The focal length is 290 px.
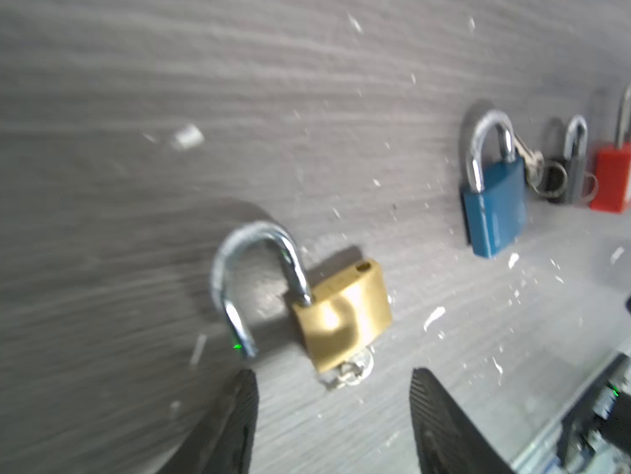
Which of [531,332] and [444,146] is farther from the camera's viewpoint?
[531,332]

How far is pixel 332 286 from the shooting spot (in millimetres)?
102

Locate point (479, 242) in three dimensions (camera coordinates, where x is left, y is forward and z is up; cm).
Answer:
(-8.2, 13.9, -0.2)

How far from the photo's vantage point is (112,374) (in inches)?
3.13

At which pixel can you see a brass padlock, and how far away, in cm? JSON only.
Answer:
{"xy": [341, 310], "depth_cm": 10.1}

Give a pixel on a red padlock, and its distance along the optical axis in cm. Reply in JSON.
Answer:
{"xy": [618, 173], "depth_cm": 20.2}

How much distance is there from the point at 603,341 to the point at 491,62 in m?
0.407

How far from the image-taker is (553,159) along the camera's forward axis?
0.568 feet

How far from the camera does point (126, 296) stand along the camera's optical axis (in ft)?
0.251

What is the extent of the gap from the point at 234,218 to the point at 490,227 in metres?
0.117

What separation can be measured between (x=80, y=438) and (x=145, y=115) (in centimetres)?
7.8

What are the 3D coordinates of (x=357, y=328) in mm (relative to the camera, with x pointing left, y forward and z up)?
(-16, 106, -31)

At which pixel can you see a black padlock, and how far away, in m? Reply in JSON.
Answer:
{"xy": [565, 173], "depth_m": 0.168}

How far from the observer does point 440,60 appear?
0.109 meters

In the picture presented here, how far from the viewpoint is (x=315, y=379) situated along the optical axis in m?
0.116

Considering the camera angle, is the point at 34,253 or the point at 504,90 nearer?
the point at 34,253

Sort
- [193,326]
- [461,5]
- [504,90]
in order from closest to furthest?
[193,326]
[461,5]
[504,90]

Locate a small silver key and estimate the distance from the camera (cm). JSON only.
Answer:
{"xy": [348, 375], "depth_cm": 12.5}

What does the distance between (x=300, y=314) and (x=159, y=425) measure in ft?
0.162

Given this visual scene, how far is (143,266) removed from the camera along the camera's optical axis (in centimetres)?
7.7

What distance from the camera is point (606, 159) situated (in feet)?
0.671
